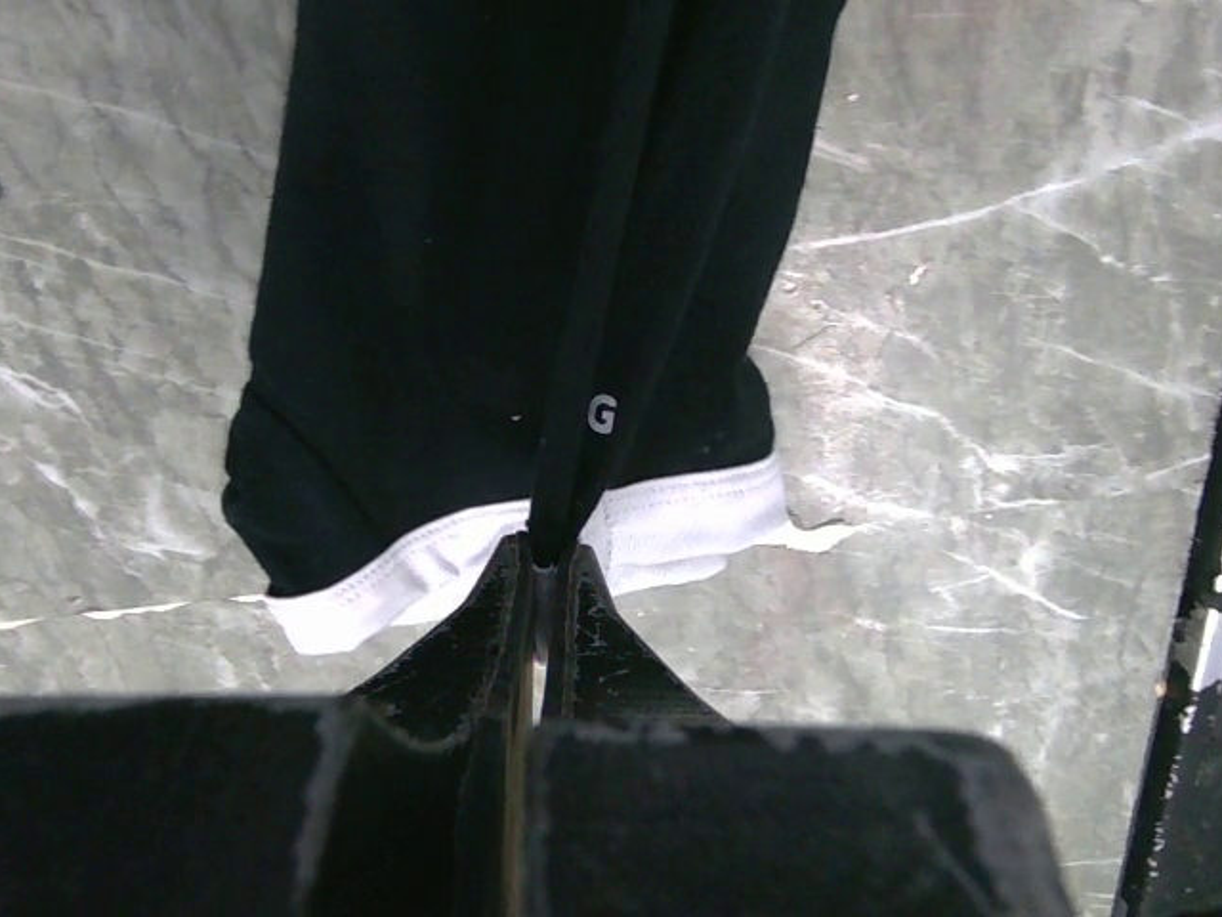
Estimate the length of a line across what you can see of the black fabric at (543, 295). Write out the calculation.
True span ≈ 11.1 cm
Endpoints: (267, 251), (753, 329)
Apparent span = √((753 - 267)² + (329 - 251)²) = 492 px
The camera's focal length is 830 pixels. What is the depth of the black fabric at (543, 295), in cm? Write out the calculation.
Depth = focal length · true span / apparent span = 830 · 11.1 / 492 = 18.7 cm
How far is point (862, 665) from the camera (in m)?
0.249
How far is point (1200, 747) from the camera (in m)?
0.272
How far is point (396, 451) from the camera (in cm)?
19.7
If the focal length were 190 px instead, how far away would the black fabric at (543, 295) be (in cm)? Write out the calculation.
Depth = focal length · true span / apparent span = 190 · 11.1 / 492 = 4.3 cm
